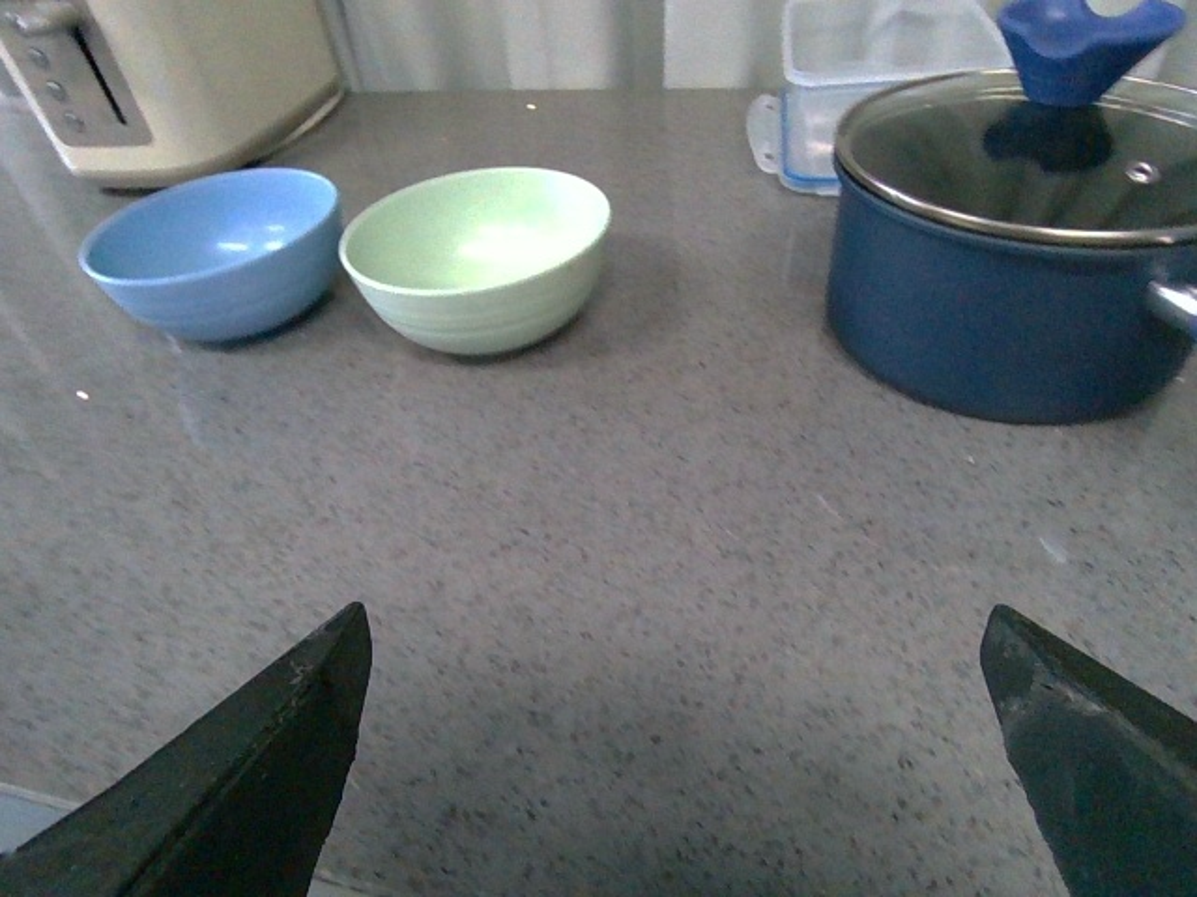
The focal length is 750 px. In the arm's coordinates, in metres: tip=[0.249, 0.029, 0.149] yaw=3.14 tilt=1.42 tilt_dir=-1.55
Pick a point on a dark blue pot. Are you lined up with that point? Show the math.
Dark blue pot: at (995, 327)
Where the gripper would land, going straight down: below the picture
Error right in the picture: about 0.131 m
Error up in the picture: about 0.179 m
Picture right, in the arm's axes = (cos(yaw), sin(yaw)) = (cos(3.14), sin(3.14)) = (-1.000, 0.002)
Picture up, in the arm's axes = (-sin(yaw), cos(yaw)) = (-0.002, -1.000)
Move = error right * picture right + error up * picture up = 0.131 * (-1.000, 0.002) + 0.179 * (-0.002, -1.000) = (-0.131, -0.179) m
Goal = tip + move = (0.249, 0.029) + (-0.131, -0.179) = (0.118, -0.150) m
Length of the move = sqrt((-0.131)^2 + (-0.179)^2) = 0.222 m
Lined up (within 0.02 m)? 0.222 >= 0.02, so no
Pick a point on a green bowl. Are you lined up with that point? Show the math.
Green bowl: at (475, 262)
Where the gripper would land, going straight down: below the picture
Error right in the picture: about -0.089 m
Error up in the picture: about 0.325 m
Picture right, in the arm's axes = (cos(yaw), sin(yaw)) = (cos(3.14), sin(3.14)) = (-1.000, 0.002)
Picture up, in the arm's axes = (-sin(yaw), cos(yaw)) = (-0.002, -1.000)
Move = error right * picture right + error up * picture up = -0.089 * (-1.000, 0.002) + 0.325 * (-0.002, -1.000) = (0.088, -0.325) m
Goal = tip + move = (0.249, 0.029) + (0.088, -0.325) = (0.337, -0.296) m
Length of the move = sqrt(0.088^2 + (-0.325)^2) = 0.337 m
Lined up (within 0.02 m)? 0.337 >= 0.02, so no
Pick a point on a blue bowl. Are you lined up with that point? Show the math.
Blue bowl: at (210, 284)
Where the gripper would land, going straight down: below the picture
Error right in the picture: about -0.200 m
Error up in the picture: about 0.258 m
Picture right, in the arm's axes = (cos(yaw), sin(yaw)) = (cos(3.14), sin(3.14)) = (-1.000, 0.002)
Picture up, in the arm's axes = (-sin(yaw), cos(yaw)) = (-0.002, -1.000)
Move = error right * picture right + error up * picture up = -0.200 * (-1.000, 0.002) + 0.258 * (-0.002, -1.000) = (0.199, -0.258) m
Goal = tip + move = (0.249, 0.029) + (0.199, -0.258) = (0.448, -0.229) m
Length of the move = sqrt(0.199^2 + (-0.258)^2) = 0.326 m
Lined up (within 0.02 m)? 0.326 >= 0.02, so no
